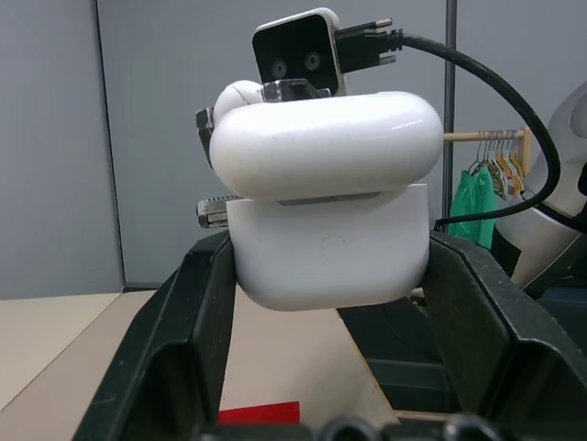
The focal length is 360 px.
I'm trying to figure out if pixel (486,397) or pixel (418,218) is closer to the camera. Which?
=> Pixel (486,397)
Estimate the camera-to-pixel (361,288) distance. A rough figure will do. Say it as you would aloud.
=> Nine centimetres
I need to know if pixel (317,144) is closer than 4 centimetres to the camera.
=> No
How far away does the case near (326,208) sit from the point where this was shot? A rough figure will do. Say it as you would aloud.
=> Nine centimetres
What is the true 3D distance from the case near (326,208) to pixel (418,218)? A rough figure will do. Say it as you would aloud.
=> Two centimetres
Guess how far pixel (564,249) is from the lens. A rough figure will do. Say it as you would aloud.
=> Twenty-eight centimetres
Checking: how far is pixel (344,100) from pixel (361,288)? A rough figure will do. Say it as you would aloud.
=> Four centimetres
